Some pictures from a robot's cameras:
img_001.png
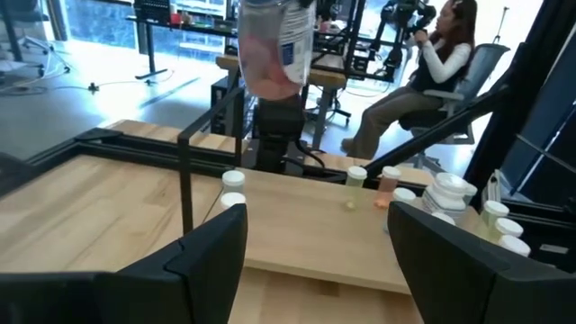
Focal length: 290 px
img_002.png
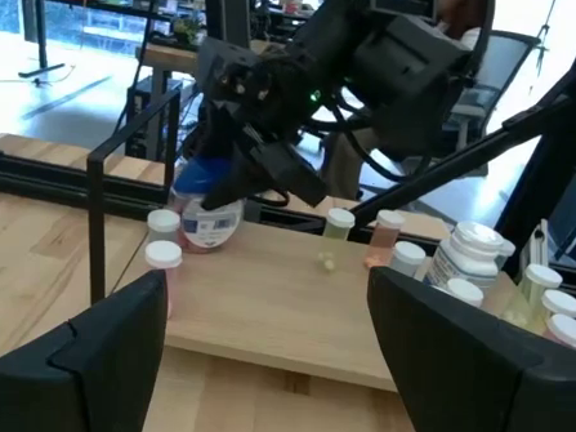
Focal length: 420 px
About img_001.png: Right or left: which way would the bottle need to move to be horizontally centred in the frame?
Left
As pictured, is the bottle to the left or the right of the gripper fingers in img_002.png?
Right
